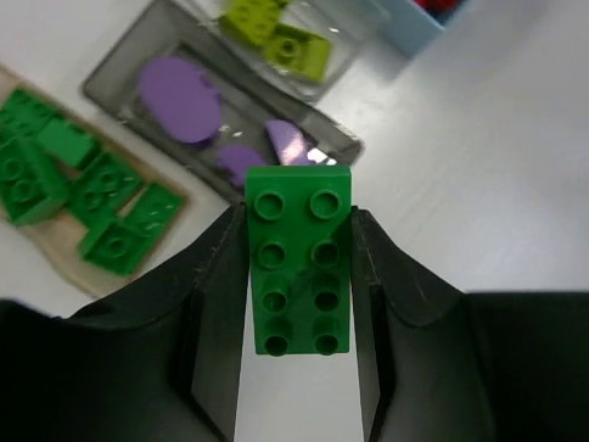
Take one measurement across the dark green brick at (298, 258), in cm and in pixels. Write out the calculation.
Real span ≈ 6.1 cm
Edge pixels: (297, 167), (301, 354)
Apparent span = sqrt((301 - 297)^2 + (354 - 167)^2) = 187 px
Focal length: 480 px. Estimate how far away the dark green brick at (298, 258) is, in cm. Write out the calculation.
Depth = focal length * real span / apparent span = 480 * 6.1 / 187 = 15.7 cm
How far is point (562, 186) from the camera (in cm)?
37.6
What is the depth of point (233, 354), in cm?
11.4
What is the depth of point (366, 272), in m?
0.10
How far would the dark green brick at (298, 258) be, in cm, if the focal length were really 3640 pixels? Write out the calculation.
Depth = focal length * real span / apparent span = 3640 * 6.1 / 187 = 118.7 cm
